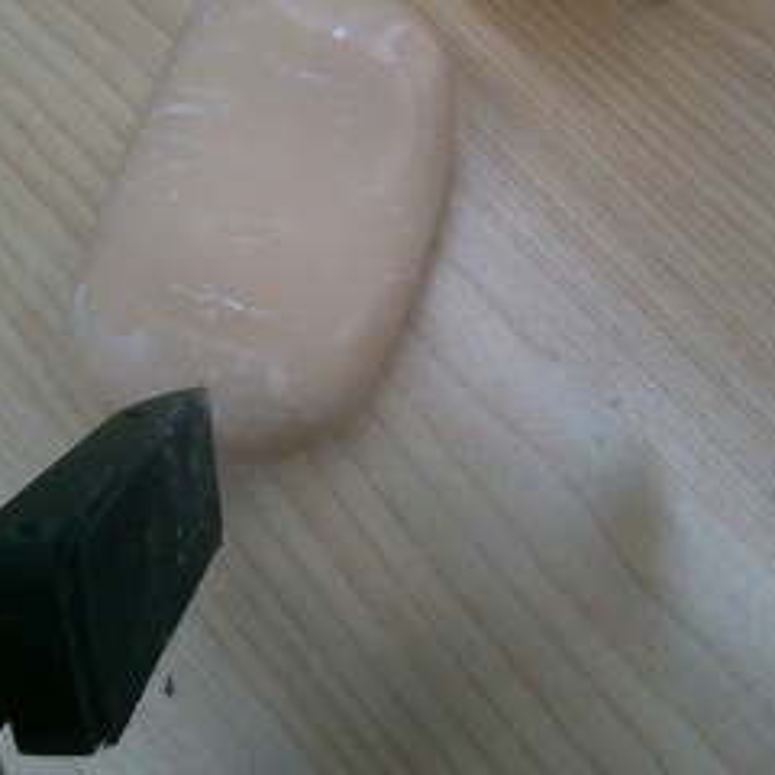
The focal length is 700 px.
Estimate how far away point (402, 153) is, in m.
0.130
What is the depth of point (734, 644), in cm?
12.8
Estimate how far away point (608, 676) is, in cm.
12.7
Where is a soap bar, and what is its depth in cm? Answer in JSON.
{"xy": [266, 234], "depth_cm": 12.1}
